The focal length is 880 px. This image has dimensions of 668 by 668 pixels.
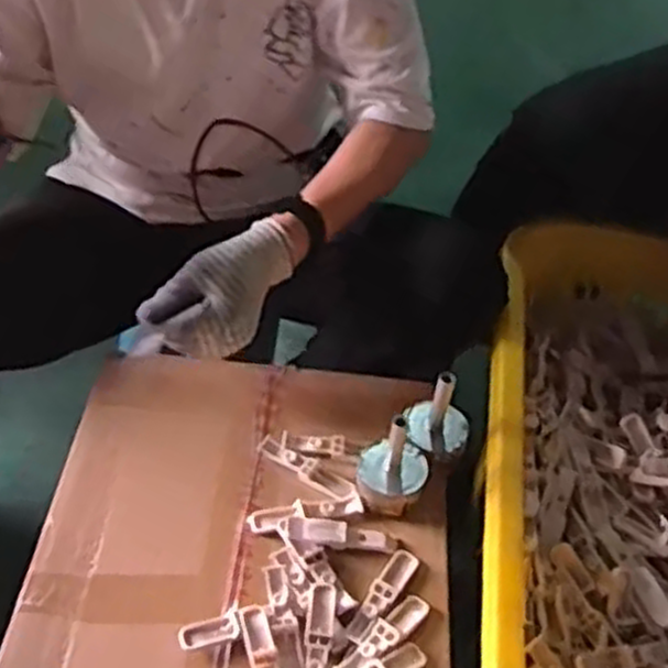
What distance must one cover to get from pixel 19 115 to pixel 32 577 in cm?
55.8

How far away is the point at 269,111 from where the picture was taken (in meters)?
1.044

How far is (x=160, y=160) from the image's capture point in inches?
42.94

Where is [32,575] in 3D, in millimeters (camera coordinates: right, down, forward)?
(-270, 216, 758)

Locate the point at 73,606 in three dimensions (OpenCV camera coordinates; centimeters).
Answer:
(-22.8, 23.9, 74.1)

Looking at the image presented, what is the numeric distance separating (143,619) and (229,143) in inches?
22.92

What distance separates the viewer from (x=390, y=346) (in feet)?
3.101

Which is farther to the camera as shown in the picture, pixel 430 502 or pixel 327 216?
pixel 327 216

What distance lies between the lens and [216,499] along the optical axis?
33.10 inches

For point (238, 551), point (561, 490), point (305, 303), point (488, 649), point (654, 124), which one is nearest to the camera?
point (488, 649)

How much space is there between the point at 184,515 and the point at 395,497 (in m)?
0.202

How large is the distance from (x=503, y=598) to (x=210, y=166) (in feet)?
2.059

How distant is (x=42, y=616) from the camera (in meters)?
0.733

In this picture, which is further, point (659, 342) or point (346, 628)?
point (659, 342)

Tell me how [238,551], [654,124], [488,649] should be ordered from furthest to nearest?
[654,124] > [238,551] > [488,649]

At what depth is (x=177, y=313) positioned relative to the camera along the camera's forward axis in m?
0.839

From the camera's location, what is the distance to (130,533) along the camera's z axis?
0.805m

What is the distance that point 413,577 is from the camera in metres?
0.787

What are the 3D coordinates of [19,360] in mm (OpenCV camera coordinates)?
(-379, 32, 1034)

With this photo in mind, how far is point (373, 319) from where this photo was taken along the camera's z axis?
942mm

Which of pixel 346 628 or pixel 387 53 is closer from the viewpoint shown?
pixel 346 628

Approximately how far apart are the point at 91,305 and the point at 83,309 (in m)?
0.014

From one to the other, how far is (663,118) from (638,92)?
44mm
